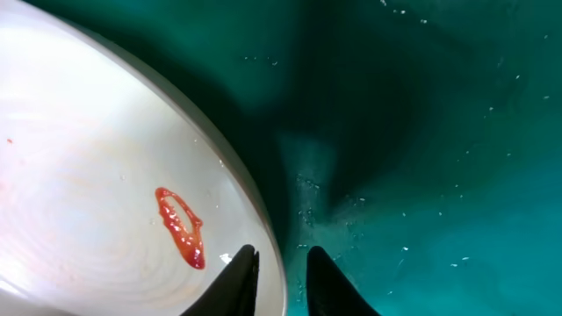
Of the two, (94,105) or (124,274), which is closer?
(94,105)

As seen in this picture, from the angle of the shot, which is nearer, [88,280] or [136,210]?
[136,210]

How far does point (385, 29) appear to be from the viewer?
0.248ft

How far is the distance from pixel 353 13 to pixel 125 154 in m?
0.091

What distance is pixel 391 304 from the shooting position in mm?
123

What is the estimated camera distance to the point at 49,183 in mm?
119

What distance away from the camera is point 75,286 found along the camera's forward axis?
0.490 feet

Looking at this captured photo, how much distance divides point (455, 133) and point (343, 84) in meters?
0.037

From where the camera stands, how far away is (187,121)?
0.094 metres

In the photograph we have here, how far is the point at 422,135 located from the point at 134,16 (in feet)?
0.308

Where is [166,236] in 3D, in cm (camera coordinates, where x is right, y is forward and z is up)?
(-4.9, 12.0, -3.3)

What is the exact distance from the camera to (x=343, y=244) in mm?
112

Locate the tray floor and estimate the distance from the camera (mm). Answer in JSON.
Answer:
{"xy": [421, 132], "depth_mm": 86}

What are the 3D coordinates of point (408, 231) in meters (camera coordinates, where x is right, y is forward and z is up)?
(0.046, 0.104, -0.027)

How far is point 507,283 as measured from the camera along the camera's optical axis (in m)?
0.108

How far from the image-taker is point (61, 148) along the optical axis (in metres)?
0.109

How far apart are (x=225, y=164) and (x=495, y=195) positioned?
90mm

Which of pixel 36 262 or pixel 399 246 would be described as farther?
pixel 36 262
